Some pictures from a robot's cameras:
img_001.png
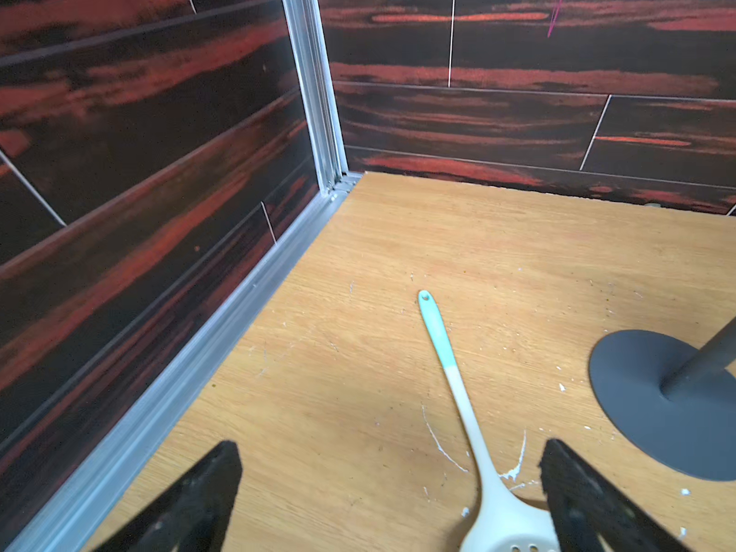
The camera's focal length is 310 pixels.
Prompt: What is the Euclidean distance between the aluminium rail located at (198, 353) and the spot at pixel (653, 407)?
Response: Roughly 485 mm in a straight line.

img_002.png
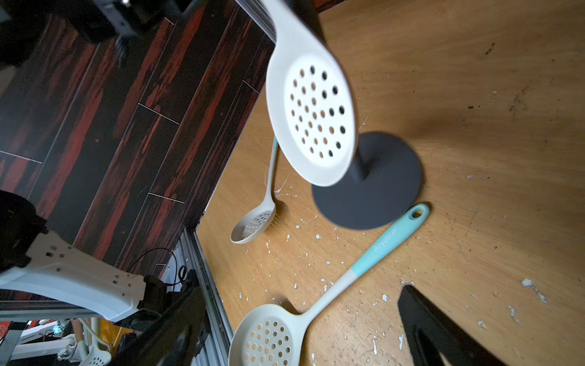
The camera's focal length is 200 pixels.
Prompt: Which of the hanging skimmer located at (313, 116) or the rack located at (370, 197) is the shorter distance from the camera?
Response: The hanging skimmer is nearer the lens.

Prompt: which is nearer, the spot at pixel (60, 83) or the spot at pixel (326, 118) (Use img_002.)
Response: The nearer one is the spot at pixel (326, 118).

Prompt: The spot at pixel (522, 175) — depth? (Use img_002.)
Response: Roughly 181 mm from the viewpoint.

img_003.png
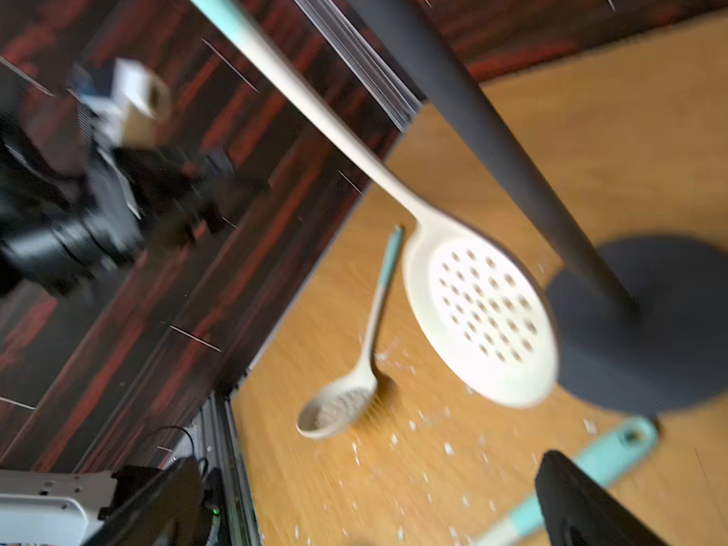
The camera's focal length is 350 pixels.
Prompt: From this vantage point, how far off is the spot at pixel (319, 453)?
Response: I'd say 439 mm.

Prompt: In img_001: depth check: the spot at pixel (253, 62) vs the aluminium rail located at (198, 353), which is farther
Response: the spot at pixel (253, 62)

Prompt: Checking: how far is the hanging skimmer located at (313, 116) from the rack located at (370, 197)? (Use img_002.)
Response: Approximately 151 mm.

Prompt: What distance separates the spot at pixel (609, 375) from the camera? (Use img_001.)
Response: Around 297 mm.

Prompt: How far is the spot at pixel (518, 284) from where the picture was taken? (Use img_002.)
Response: I'd say 164 mm.

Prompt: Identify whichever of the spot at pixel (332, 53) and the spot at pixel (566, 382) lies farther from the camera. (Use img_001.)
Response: The spot at pixel (332, 53) is further.

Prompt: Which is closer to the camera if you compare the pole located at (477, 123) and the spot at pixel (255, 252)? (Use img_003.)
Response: The pole located at (477, 123) is nearer.

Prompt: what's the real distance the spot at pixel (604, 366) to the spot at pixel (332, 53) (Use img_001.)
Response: Roughly 574 mm in a straight line.

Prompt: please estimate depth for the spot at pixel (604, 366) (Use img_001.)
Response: Roughly 304 mm.

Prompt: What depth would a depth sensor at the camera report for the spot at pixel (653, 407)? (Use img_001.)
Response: Approximately 273 mm.

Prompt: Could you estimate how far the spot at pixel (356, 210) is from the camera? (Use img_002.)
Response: The depth is 286 mm.

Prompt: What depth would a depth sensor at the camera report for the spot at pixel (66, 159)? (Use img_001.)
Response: I'd estimate 290 mm.

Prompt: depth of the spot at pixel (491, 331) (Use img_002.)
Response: It's 166 mm away.

